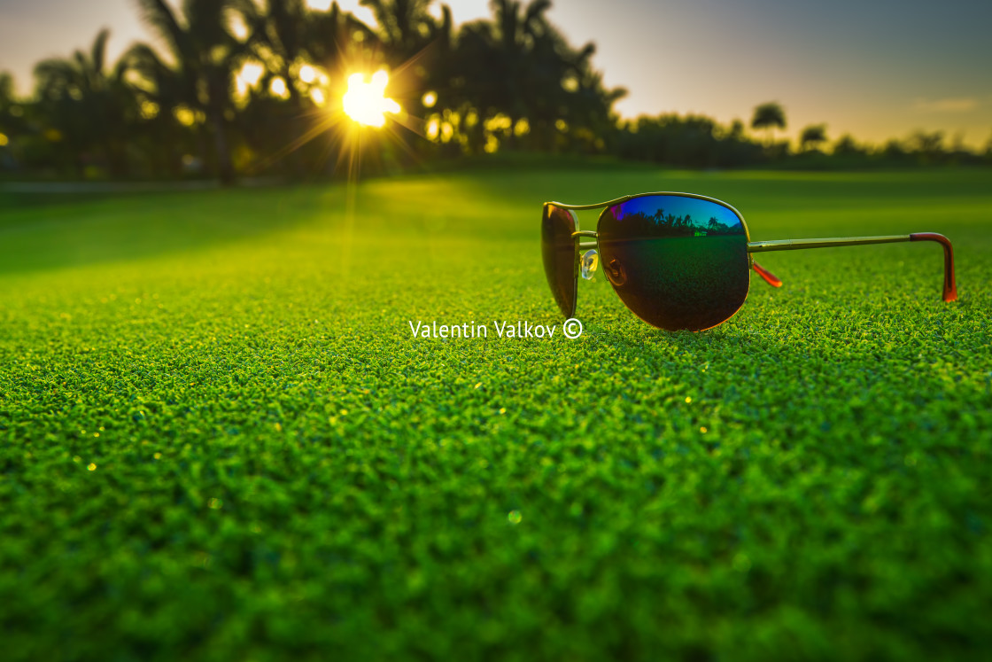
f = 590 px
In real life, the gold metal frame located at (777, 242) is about 15.4 centimeters long.
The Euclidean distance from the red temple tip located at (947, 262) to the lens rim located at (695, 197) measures 10.3 centimeters.
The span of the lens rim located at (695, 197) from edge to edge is 6.0 centimeters.
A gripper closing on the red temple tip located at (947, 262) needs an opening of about 0.4 centimeters.
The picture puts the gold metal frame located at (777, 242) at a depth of 21.5 centimeters.
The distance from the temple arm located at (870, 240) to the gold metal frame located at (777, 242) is 3.5 centimeters.
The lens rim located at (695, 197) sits 22.3 centimeters from the camera.
